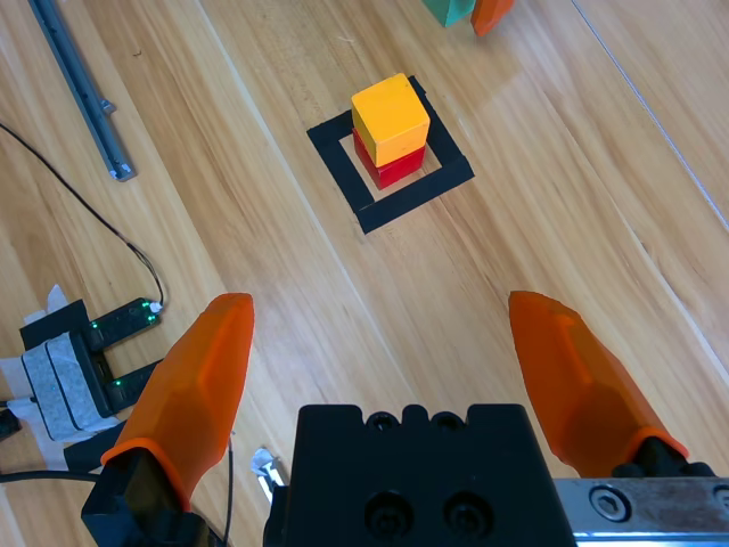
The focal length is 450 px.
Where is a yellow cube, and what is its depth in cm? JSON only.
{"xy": [388, 113], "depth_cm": 29.6}
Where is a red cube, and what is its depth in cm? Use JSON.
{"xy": [385, 176], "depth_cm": 34.4}
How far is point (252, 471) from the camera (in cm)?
33.9
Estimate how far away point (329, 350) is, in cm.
35.0
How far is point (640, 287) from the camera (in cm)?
34.9
